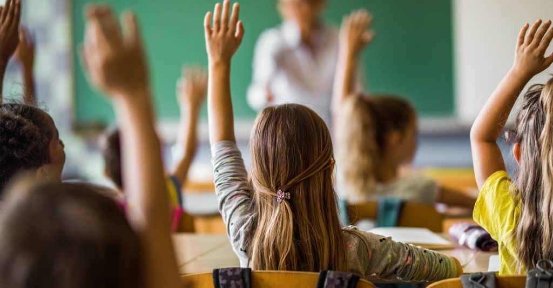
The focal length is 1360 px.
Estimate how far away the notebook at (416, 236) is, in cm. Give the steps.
Edge pixels: (372, 228), (454, 247)
Actual span ≈ 21.1 cm
Span in pixels = √((454 − 372)² + (247 − 228)²) = 84 px
Depth = focal length × actual span / span in pixels = 1360 × 21.1 / 84 = 341.6 cm
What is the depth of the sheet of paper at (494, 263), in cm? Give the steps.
Edge pixels: (493, 255), (493, 271)
Actual span ≈ 3.9 cm
Span in pixels = 271 − 255 = 16 px
Depth = focal length × actual span / span in pixels = 1360 × 3.9 / 16 = 331.5 cm
